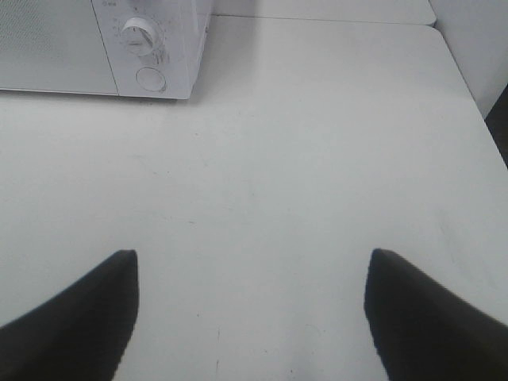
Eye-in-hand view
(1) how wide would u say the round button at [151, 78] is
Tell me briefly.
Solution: The round button at [151, 78] measures 36 mm across.
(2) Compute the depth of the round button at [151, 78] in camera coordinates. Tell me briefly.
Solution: Along the camera's viewing axis, the round button at [151, 78] is 494 mm out.
